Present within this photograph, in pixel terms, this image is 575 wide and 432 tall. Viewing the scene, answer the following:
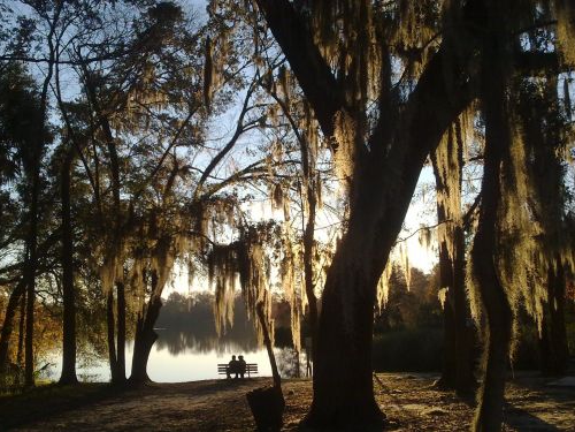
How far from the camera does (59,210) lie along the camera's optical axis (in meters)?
19.6

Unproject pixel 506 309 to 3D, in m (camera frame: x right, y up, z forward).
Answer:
(1.75, -0.75, 5.21)

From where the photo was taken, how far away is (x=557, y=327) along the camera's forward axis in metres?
13.2

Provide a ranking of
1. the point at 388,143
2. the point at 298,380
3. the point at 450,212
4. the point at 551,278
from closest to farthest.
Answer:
the point at 388,143 → the point at 450,212 → the point at 551,278 → the point at 298,380

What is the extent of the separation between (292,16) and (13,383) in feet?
45.1

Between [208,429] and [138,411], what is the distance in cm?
253

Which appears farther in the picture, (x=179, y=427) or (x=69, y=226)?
(x=69, y=226)

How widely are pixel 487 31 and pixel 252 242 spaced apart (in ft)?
21.5

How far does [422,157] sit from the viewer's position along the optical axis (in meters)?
7.82

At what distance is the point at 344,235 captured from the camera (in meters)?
8.06

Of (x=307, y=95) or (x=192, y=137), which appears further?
(x=192, y=137)

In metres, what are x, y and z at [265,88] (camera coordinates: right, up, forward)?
(-0.41, 2.32, 11.71)

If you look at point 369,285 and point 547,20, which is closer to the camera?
point 547,20

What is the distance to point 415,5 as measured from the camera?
25.5 feet

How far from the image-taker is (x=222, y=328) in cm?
1431

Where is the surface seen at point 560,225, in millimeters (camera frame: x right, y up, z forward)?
(3946, -133, 9437)

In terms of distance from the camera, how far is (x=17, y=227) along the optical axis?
66.1 ft

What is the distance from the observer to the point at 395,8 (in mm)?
7816

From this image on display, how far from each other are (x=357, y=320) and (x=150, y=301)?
1107 centimetres

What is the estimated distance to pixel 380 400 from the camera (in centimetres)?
1041

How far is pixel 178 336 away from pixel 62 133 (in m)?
52.0

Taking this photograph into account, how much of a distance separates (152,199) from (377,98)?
10924 millimetres

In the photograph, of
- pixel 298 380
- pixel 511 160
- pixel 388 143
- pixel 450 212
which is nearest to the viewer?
pixel 511 160
